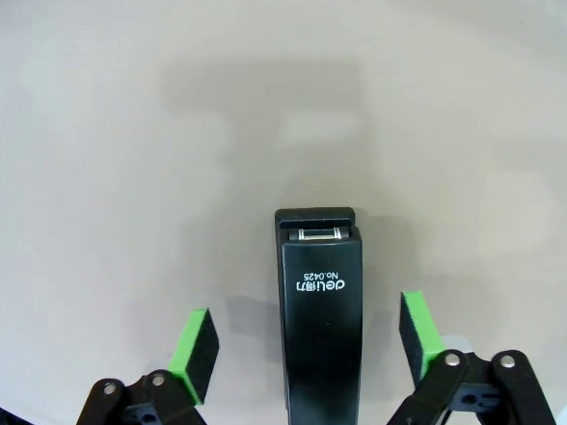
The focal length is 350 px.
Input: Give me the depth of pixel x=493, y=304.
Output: around 6.5 in
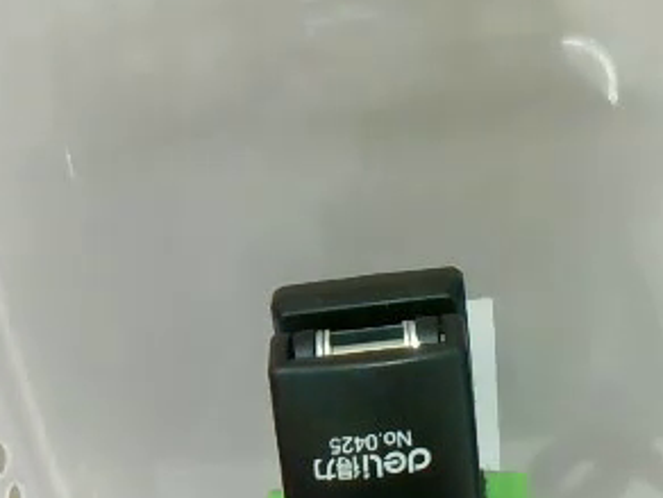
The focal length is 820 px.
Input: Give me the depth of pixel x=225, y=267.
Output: around 6.8 in
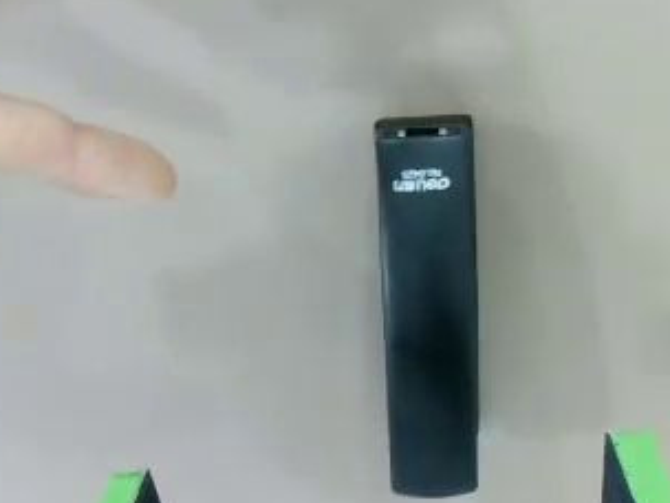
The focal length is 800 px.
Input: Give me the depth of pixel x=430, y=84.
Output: around 10.4 in
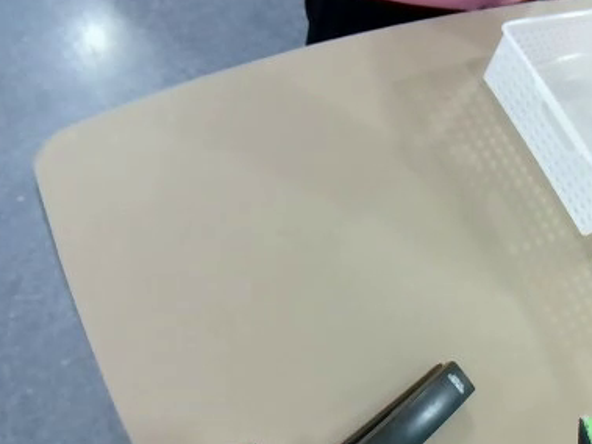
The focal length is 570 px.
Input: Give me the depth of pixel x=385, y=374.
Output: around 16.5 in
